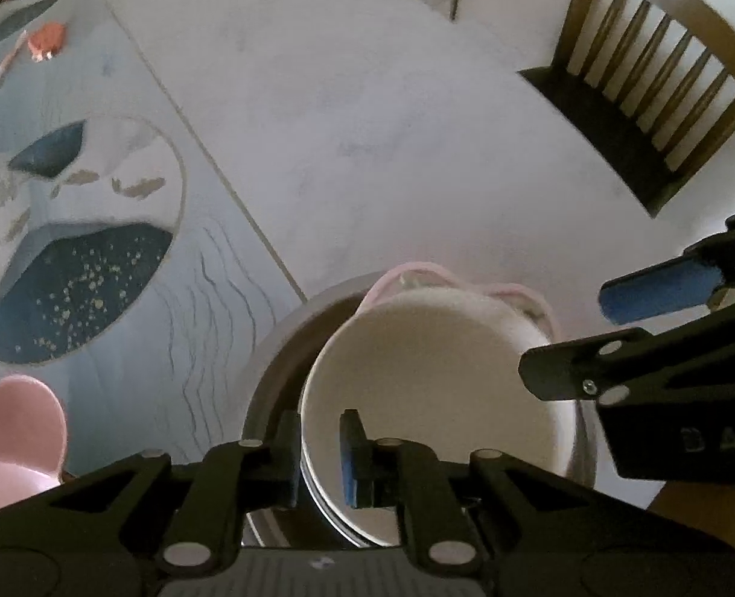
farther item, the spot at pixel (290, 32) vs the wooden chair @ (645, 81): the wooden chair @ (645, 81)
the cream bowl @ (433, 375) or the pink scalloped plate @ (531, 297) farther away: the pink scalloped plate
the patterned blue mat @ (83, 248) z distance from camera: 11.7 inches
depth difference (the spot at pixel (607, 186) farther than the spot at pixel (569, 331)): 2.2 inches
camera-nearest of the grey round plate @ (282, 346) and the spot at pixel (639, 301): the spot at pixel (639, 301)
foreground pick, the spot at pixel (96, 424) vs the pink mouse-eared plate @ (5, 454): the pink mouse-eared plate @ (5, 454)
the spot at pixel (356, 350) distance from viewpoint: 7.1 inches
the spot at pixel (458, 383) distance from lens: 7.0 inches
